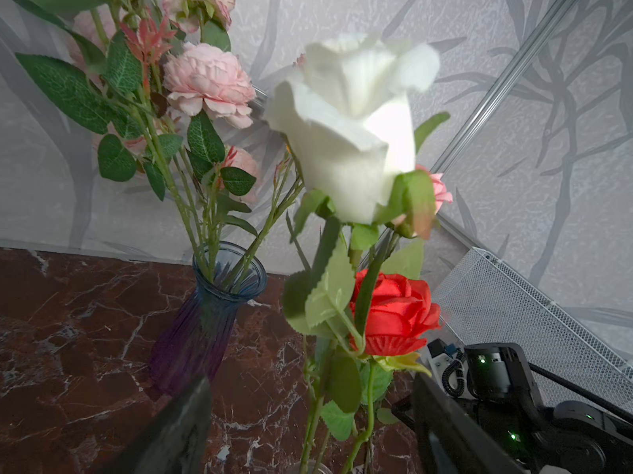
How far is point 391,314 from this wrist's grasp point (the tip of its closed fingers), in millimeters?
93

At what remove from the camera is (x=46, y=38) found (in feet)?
1.145

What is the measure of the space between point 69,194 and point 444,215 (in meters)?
0.890

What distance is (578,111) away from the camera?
24.89 inches

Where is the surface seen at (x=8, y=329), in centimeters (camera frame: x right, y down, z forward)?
(-42.2, 11.8, 35.6)

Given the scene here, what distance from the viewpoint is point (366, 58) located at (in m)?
0.067

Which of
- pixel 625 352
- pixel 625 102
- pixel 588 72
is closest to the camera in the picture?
pixel 625 352

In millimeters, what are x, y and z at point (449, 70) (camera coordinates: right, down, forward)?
(327, -385, 663)

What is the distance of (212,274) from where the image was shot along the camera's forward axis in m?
0.333

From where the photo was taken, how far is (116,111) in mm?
193

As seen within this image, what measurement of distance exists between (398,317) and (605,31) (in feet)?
2.933

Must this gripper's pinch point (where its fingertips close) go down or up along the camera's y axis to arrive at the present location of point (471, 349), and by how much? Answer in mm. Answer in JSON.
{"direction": "down", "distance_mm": 97}

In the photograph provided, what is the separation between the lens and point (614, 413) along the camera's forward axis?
0.326m

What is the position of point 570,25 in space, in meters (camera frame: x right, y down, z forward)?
(0.626, -0.488, 0.667)

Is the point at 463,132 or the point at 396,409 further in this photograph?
the point at 463,132

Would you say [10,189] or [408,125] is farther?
[10,189]

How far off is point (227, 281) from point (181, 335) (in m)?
0.091

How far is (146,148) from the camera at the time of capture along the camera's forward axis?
0.730 feet

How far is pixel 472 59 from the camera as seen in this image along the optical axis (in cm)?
67.1

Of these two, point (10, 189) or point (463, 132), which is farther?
point (463, 132)

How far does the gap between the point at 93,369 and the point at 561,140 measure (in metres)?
1.021

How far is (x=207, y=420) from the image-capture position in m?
0.091

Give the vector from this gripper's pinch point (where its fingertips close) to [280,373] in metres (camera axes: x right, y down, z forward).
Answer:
(-0.070, 0.206, 0.440)

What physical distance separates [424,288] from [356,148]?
6.21 inches

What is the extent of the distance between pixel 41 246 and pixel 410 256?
0.617m

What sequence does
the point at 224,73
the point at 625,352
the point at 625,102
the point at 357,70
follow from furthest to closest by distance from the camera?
the point at 625,102
the point at 625,352
the point at 224,73
the point at 357,70

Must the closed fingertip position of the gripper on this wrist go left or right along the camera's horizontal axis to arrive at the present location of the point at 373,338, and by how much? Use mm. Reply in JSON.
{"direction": "right", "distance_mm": 40}
